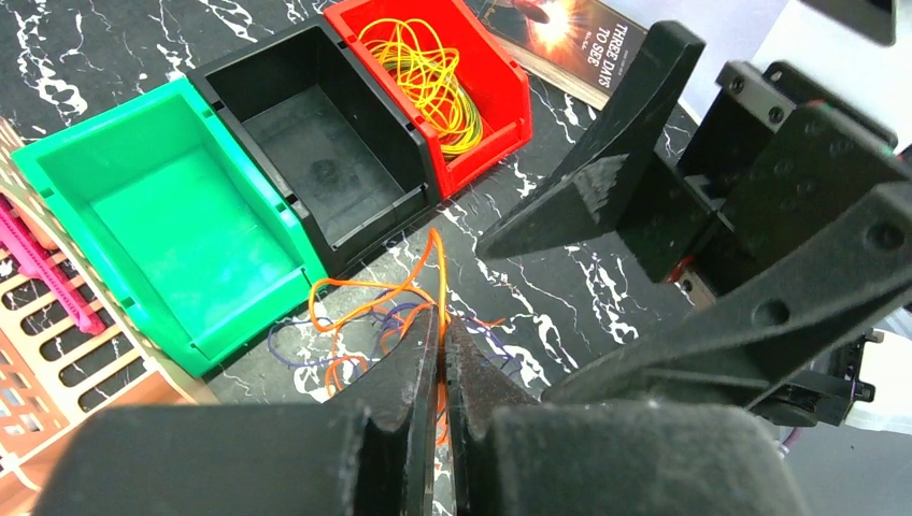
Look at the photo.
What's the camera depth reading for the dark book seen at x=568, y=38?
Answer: 53.3 centimeters
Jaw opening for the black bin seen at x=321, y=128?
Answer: 11.7 centimeters
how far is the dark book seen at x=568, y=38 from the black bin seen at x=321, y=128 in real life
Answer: 30.6 centimeters
